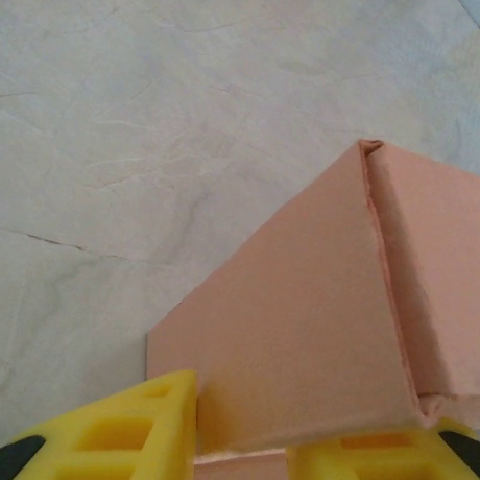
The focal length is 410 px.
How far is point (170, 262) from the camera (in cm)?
15.3
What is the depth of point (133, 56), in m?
0.19
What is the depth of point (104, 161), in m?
0.16
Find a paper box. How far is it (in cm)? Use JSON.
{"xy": [401, 297], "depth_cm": 5.5}
